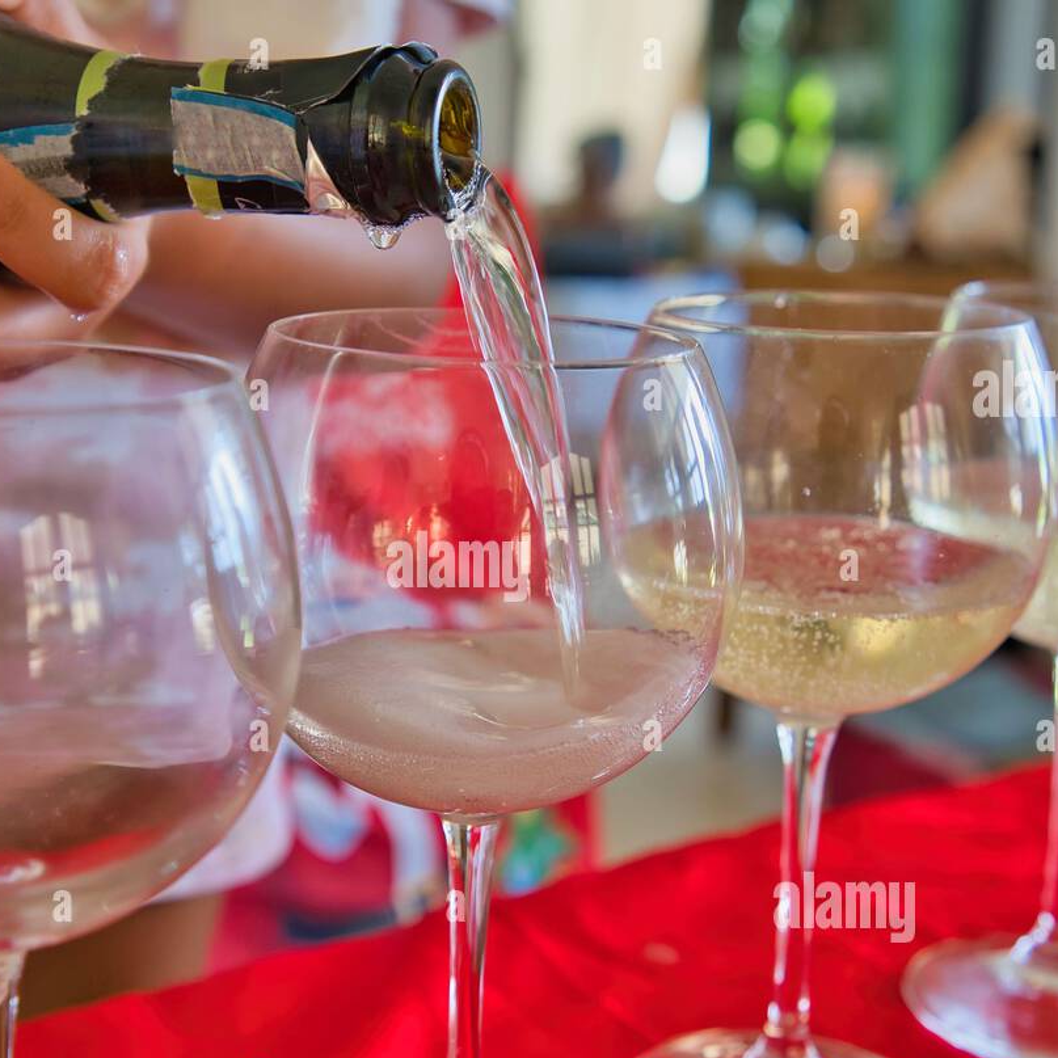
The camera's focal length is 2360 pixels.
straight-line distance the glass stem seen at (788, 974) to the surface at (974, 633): 3.6 inches
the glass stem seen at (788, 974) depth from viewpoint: 21.8 inches
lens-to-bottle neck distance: 18.4 inches
